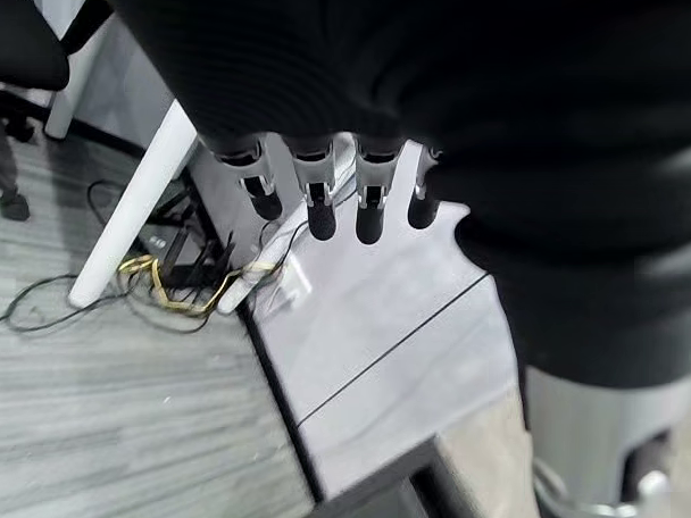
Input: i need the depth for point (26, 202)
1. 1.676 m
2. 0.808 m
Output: 2. 0.808 m
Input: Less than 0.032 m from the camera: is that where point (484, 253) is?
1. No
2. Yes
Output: 1. No
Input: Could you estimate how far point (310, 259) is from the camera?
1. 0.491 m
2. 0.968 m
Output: 2. 0.968 m
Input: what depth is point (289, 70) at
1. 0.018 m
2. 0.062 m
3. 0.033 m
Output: 2. 0.062 m
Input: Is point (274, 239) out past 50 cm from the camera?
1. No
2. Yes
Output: 2. Yes
